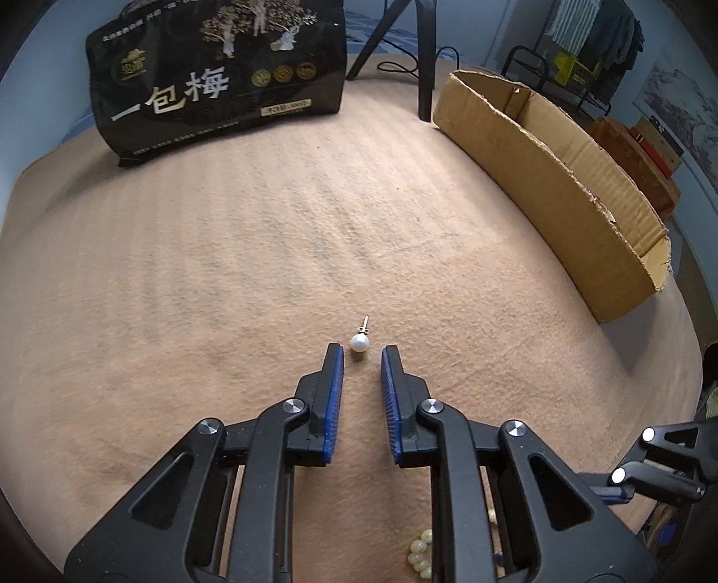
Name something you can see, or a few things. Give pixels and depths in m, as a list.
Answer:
- pearl earring [359,343]: 0.128 m
- black bag [216,76]: 0.160 m

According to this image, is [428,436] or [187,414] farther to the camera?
[187,414]

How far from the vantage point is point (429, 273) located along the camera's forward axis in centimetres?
15.7

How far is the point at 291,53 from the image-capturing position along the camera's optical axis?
0.557 ft

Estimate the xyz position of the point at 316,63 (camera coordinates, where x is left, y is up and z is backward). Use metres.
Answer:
(0.038, 0.192, -0.184)

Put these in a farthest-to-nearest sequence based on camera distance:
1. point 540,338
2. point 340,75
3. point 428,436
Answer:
point 340,75, point 540,338, point 428,436

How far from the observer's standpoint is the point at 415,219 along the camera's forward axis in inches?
6.93

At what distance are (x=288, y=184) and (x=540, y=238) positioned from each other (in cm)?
19.8

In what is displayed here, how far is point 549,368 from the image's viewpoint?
137mm

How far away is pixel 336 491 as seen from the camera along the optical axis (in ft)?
0.32

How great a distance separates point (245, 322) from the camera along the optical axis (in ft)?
0.43

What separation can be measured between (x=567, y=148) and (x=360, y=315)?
334 mm

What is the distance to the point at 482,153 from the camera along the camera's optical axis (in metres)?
0.21

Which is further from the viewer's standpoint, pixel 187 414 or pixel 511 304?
pixel 511 304

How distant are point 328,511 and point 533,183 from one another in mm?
244

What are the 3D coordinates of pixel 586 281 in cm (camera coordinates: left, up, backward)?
(-17.3, 0.1, -16.0)

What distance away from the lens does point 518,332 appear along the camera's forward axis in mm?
146

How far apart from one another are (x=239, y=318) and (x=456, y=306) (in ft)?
0.38
